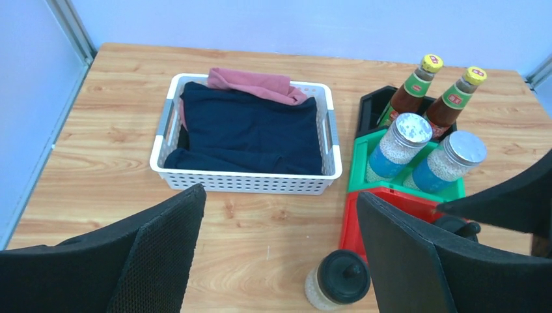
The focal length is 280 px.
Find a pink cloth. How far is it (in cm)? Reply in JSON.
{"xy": [269, 86], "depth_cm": 52.9}
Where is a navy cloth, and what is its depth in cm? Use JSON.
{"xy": [252, 134], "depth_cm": 49.8}
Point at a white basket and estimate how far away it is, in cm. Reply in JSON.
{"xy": [232, 182], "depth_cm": 45.6}
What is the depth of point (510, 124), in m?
0.67
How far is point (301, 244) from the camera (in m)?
0.46
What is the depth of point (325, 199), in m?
0.51
